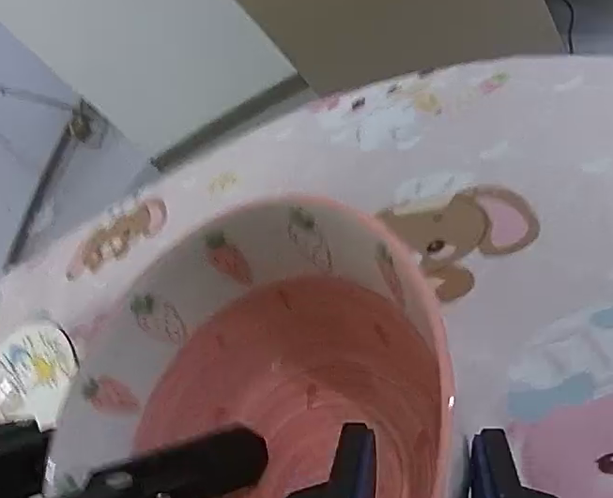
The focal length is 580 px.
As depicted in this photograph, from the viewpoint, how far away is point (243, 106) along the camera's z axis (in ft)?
6.435

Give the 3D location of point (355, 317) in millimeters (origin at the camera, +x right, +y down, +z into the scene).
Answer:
(13, 18, 151)

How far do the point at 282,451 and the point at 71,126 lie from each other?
3447 millimetres

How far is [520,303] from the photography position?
156 mm

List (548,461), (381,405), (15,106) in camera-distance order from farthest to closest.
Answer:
(15,106) > (381,405) > (548,461)

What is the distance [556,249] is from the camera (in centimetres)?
15.8

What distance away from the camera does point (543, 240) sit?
163mm

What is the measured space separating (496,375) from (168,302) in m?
0.096

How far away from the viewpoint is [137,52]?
1.792m

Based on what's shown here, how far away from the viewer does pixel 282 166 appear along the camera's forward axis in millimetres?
270

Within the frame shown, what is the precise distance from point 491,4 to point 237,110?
112.8 cm

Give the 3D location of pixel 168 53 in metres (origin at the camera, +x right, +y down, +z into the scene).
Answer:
(-0.470, -0.638, 1.790)

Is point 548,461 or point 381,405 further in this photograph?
point 381,405

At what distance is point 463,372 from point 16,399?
0.265 metres

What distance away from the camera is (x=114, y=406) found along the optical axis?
163 mm

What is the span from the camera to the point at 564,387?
0.134m

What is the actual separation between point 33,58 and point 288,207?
3.666 m

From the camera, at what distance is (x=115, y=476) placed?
0.433ft

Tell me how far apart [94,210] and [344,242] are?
8.205ft

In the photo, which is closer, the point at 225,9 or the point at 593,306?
the point at 593,306

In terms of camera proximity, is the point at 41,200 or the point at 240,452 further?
the point at 41,200

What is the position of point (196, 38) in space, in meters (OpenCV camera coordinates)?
(-0.369, -0.668, 1.744)

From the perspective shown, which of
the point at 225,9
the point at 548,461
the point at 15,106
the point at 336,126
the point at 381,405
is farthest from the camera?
the point at 15,106
